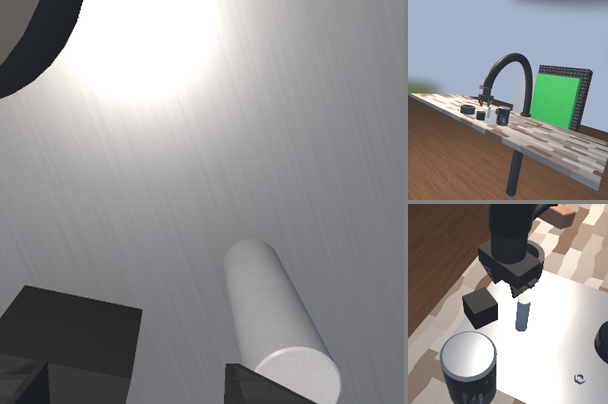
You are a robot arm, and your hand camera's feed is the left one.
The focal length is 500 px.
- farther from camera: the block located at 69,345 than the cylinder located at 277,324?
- Yes.
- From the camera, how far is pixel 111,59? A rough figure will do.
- Pixel 111,59 sits about 18 cm away.
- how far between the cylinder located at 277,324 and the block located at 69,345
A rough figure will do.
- ~7 cm
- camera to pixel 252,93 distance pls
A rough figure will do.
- 18 cm or so.
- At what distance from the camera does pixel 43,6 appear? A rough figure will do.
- 13 cm from the camera.
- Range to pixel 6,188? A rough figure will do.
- It's about 19 cm away.
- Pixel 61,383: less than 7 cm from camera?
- No.
